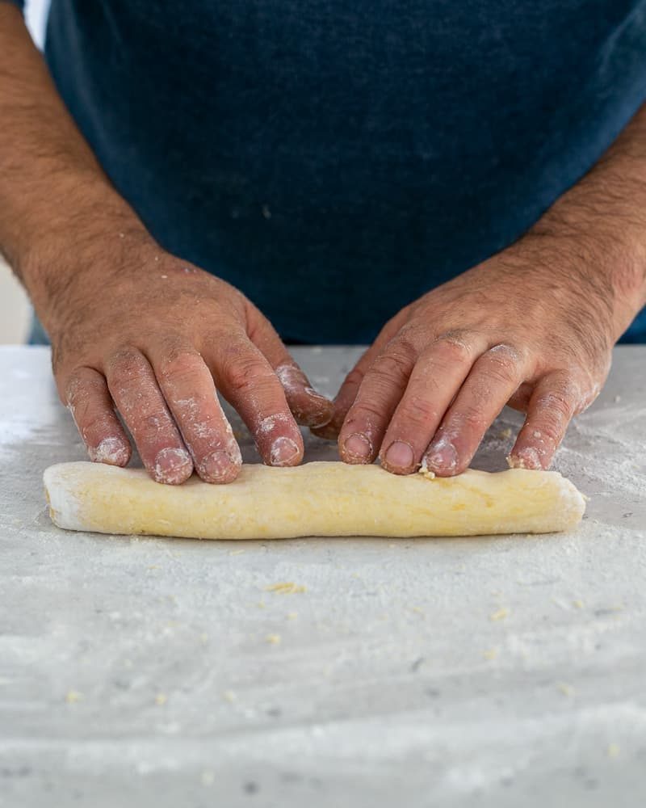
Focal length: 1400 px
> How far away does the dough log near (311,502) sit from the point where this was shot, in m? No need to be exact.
roughly 0.79 meters
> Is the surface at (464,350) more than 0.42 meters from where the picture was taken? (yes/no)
yes
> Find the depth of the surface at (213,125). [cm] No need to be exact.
roughly 108 centimeters
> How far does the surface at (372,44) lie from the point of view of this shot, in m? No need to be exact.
roughly 1.01 meters
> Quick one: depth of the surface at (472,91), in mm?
roughly 1038 millimeters
